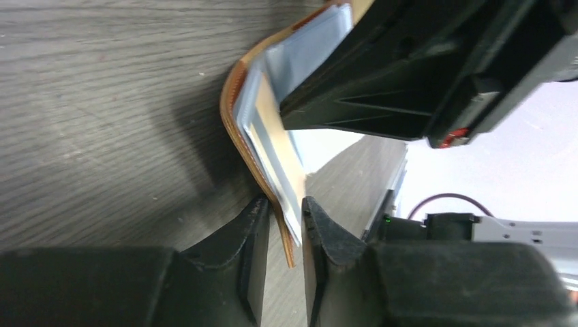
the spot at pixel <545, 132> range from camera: 57cm
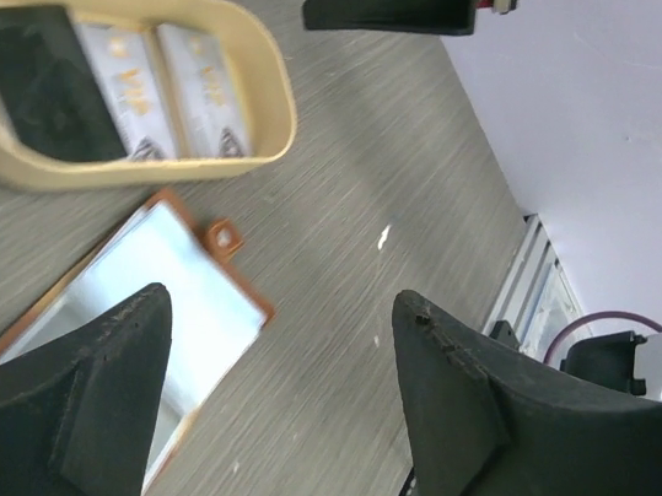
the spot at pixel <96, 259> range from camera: 25cm
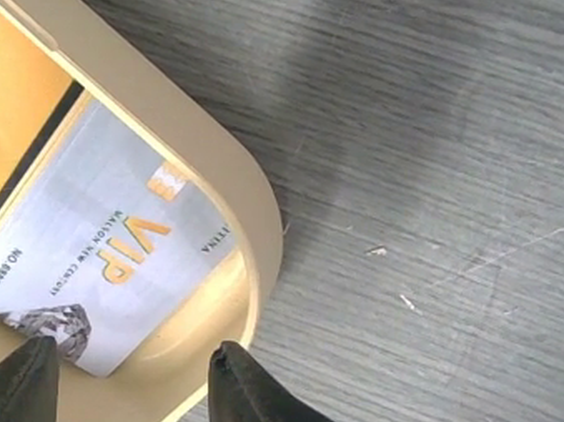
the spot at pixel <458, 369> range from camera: 21cm
